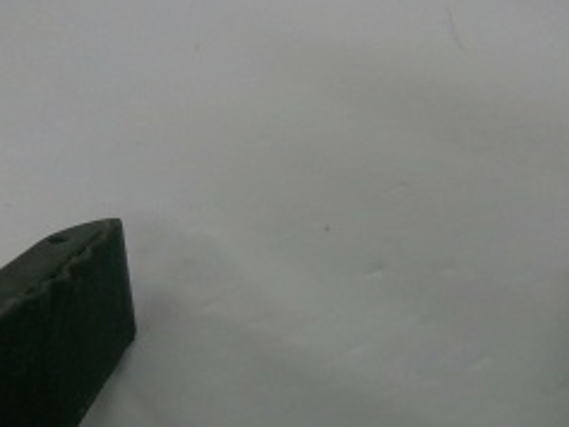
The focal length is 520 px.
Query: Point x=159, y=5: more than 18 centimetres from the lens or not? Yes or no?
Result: No.
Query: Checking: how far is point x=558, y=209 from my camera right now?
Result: Approximately 10.7 centimetres.
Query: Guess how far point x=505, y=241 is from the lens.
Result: Approximately 10.5 centimetres.
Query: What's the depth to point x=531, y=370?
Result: Approximately 9.4 centimetres.
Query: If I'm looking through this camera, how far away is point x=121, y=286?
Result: Approximately 8.4 centimetres.
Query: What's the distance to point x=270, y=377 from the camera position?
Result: Approximately 9.9 centimetres.
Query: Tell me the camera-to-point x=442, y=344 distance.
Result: Approximately 9.8 centimetres.
